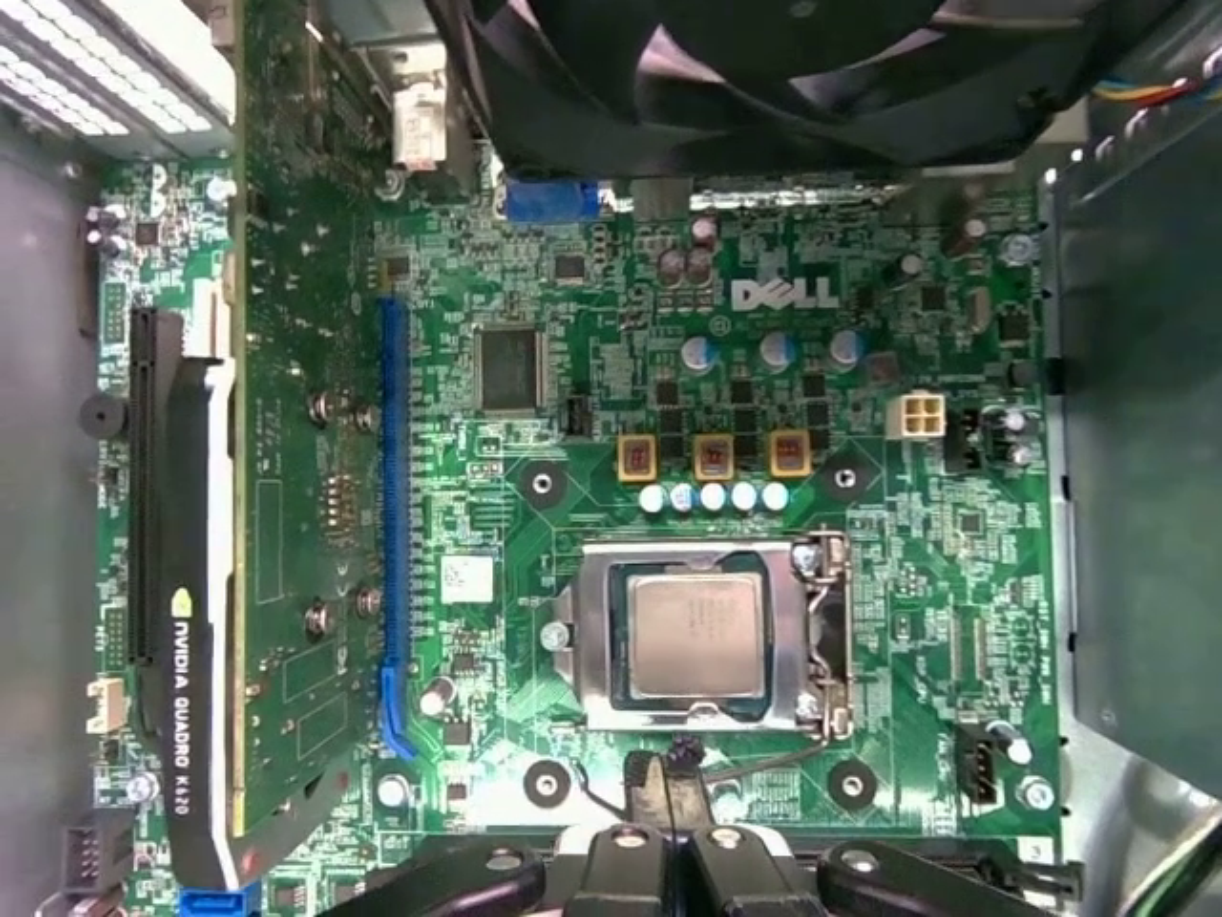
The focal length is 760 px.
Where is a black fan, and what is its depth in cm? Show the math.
Pixel: (583, 86)
Opposite edges: (466, 88), (1085, 88)
Size in pixels = 1085 − 466 = 619 px
Actual size ≈ 9.4 cm
Depth = focal length × actual size ÷ size in pixels = 760 × 9.4 ÷ 619 = 11.5 cm
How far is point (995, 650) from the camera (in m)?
0.184
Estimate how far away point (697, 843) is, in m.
0.104
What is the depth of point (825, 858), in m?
0.095
